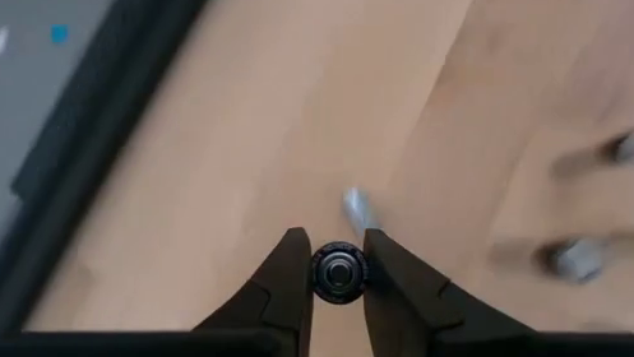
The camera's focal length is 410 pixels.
Query: I'm wondering how far the spot at pixel x=100, y=286 is from the spot at pixel x=615, y=273. [centimeters] Round it.
Result: 22 cm
Query: how far away is the spot at pixel x=355, y=256 from the camera in this shot
[centimeters] Round it.
Result: 10 cm
Query: Quick one: depth of the spot at pixel x=445, y=310? [centimeters] Round it.
Result: 7 cm
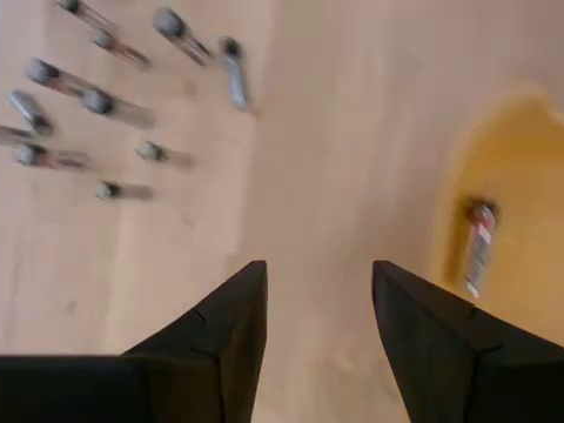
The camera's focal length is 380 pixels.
Query: I'm wondering how far the spot at pixel x=351, y=44 is from the spot at pixel x=393, y=226. [centimeters] Round it.
Result: 11 cm
Query: how far away is the spot at pixel x=435, y=159 from the camera in this shot
[centimeters] Round it.
Result: 21 cm
Query: Quick one: depth of the spot at pixel x=478, y=274? [centimeters] Round it.
Result: 21 cm
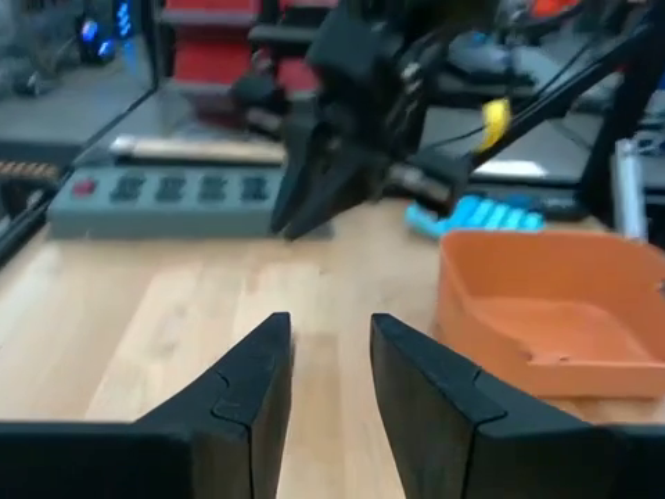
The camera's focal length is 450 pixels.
Query: I'm wondering how far the spot at pixel x=578, y=309 is from the spot at pixel x=214, y=255. [centimeters] Round it.
Result: 38 cm
Query: how far away is the spot at pixel x=128, y=155 from the camera in this shot
[centimeters] Round it.
Result: 66 cm
Query: Quick one: depth of the spot at pixel x=578, y=309? [centimeters] Round it.
Result: 47 cm
